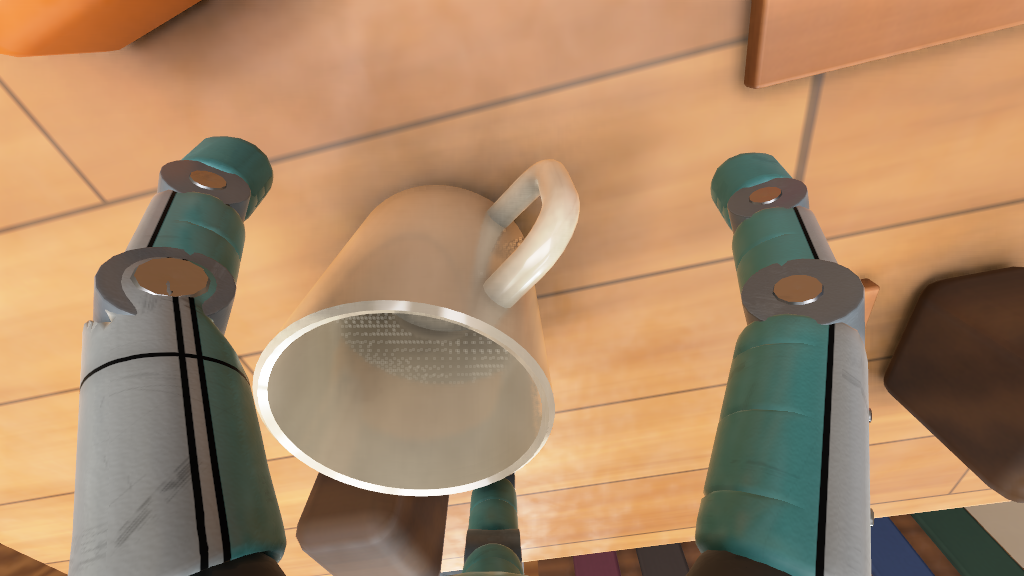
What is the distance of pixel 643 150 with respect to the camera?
17.0 cm

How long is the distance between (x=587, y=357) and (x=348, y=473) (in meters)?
0.148

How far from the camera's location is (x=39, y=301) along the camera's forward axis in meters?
0.208

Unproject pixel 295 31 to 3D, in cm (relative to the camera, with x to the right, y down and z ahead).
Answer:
(-8.0, -9.5, 14.3)

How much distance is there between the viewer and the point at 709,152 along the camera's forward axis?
172 mm

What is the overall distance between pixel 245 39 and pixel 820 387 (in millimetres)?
200

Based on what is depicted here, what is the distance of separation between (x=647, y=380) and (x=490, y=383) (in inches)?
4.93

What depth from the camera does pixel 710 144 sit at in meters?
0.170

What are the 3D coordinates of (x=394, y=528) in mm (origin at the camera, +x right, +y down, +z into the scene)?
(-60, 122, 196)

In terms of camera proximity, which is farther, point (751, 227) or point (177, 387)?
point (751, 227)

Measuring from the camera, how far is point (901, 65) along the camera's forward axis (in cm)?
15.4

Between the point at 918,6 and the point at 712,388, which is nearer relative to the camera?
the point at 918,6

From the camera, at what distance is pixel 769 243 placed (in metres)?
0.080

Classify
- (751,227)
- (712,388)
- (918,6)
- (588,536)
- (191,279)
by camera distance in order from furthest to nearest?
(588,536)
(712,388)
(918,6)
(751,227)
(191,279)

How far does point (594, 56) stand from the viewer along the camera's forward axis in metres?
0.150

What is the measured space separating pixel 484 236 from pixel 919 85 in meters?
0.189

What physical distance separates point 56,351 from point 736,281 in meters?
0.394

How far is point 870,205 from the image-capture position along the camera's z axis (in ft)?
0.615

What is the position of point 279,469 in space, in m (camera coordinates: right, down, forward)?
(-0.181, 0.141, 0.300)

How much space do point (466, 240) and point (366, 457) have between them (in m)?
0.092

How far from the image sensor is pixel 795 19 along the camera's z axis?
0.136 meters

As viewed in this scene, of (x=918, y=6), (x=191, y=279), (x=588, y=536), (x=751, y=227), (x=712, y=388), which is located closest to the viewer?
(x=191, y=279)

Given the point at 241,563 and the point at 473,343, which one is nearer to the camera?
the point at 241,563
